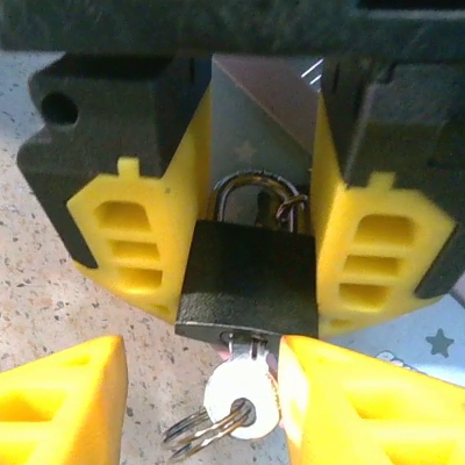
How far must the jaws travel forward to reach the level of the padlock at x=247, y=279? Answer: Roughly 1.4 cm
